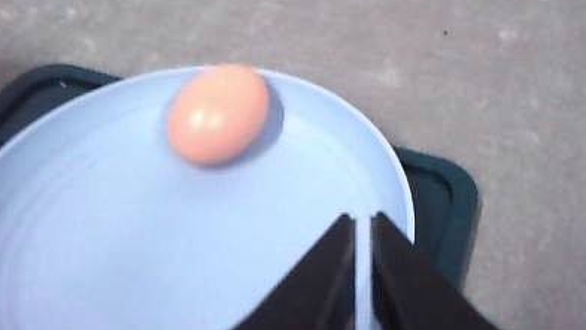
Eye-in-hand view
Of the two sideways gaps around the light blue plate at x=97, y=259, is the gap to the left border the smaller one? yes
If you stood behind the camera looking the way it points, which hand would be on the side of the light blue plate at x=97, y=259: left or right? left
